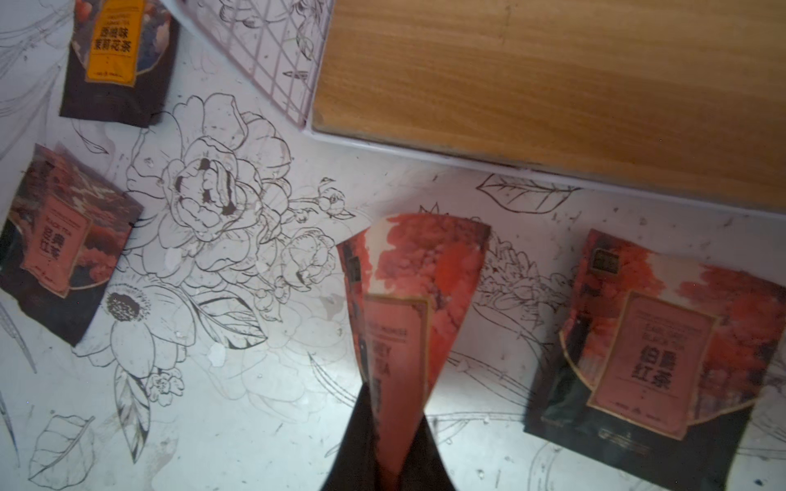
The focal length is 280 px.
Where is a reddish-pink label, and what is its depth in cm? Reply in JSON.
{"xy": [645, 389], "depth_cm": 11.8}
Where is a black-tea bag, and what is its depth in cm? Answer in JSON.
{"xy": [124, 39], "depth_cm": 16.1}
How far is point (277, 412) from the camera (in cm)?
14.4
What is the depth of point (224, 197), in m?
0.15
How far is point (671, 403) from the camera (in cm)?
11.7
